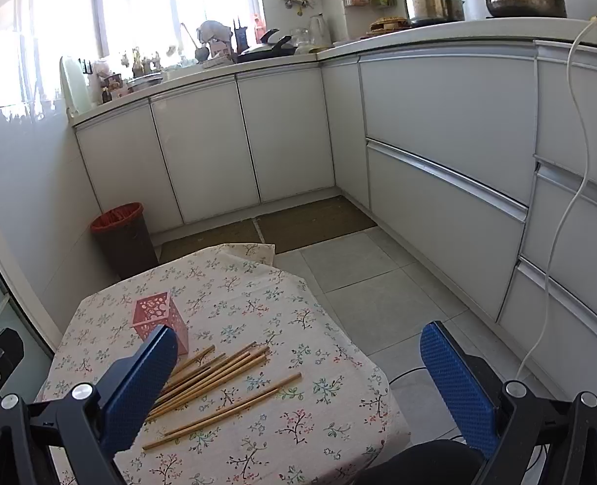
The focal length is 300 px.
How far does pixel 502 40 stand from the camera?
0.37 metres

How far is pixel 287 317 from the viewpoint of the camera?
553mm

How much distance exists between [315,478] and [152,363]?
33.2 cm

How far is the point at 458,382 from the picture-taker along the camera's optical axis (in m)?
0.08

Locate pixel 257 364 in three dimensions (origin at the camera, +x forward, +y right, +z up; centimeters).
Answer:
(46.8, -6.9, -20.2)

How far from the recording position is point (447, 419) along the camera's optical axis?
535mm

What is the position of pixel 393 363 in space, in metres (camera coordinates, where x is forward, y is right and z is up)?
(0.710, 0.243, -0.310)

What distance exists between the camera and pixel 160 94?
1.11 m

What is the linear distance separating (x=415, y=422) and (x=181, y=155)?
4.383 ft

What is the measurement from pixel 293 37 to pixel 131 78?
3.316ft

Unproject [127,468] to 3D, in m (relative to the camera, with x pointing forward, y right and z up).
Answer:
(0.298, -0.252, -0.334)

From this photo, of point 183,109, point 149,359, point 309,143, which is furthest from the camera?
point 309,143

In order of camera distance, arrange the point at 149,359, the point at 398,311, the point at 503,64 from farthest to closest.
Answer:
the point at 398,311, the point at 503,64, the point at 149,359

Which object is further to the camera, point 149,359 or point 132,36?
point 132,36

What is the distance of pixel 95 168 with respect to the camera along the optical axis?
1.16 meters

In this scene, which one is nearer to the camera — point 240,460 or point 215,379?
point 240,460

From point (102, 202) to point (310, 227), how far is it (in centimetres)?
102.4

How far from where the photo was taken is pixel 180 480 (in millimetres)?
292

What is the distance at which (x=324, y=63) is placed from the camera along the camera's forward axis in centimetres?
119.9

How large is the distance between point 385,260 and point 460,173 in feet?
1.63

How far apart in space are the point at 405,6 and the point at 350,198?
37.64 inches

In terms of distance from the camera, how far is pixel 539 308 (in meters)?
0.48
